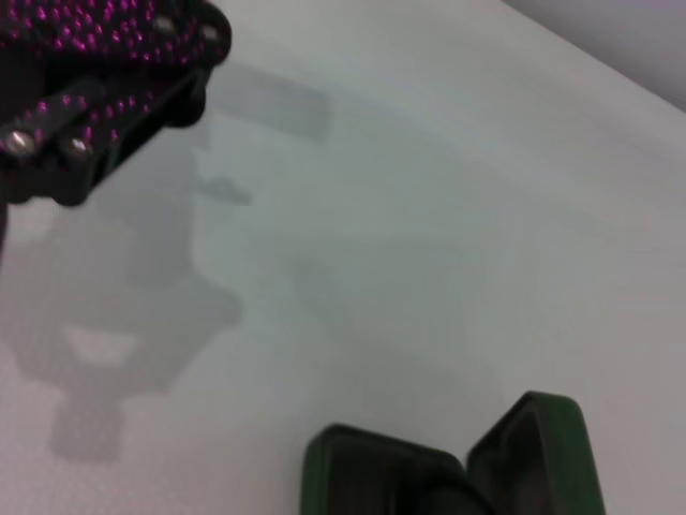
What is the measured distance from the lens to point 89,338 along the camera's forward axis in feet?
0.875

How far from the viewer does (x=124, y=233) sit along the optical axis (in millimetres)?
300

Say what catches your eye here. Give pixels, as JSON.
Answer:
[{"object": "case", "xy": [536, 452]}]

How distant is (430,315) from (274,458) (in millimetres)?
131

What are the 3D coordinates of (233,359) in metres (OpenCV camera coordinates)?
(-0.053, 0.045, 0.293)

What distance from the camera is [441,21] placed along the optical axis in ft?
1.844

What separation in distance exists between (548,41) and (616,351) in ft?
1.147

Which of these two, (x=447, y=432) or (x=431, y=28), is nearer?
(x=447, y=432)

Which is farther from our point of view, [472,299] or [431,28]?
[431,28]

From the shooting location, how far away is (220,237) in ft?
1.067

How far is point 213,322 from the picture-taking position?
0.298 metres

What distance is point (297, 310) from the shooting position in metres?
0.325

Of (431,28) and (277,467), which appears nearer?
(277,467)

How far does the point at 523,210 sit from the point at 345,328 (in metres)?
0.202

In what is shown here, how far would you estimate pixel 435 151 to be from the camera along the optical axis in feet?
1.501

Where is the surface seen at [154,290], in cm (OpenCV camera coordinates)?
(-8.8, 1.4, 29.2)

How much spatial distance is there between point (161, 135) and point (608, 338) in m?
0.312

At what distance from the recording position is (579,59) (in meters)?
0.662
